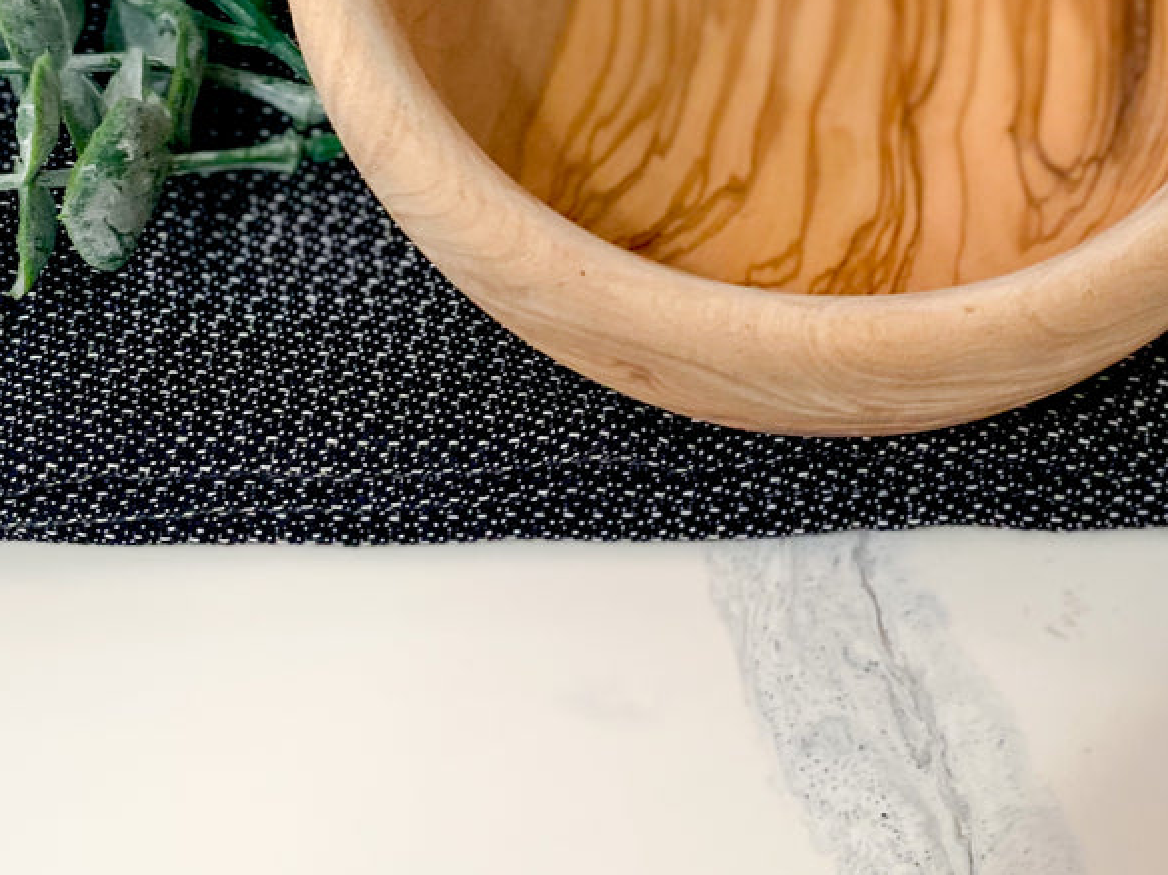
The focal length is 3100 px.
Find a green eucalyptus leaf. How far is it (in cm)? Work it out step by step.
Pixel: (116, 180)
Edges: (90, 264), (148, 96)
Size in the image = sqrt((148 - 90)^2 + (264 - 96)^2) = 178 px
Real size: about 2.5 cm
Depth = focal length * real size / size in the image = 3100 * 2.5 / 178 = 43.5 cm
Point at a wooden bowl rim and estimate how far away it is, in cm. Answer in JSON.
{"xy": [875, 322], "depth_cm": 36.4}
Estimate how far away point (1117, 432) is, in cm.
45.3
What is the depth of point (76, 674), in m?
0.456
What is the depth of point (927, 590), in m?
0.463
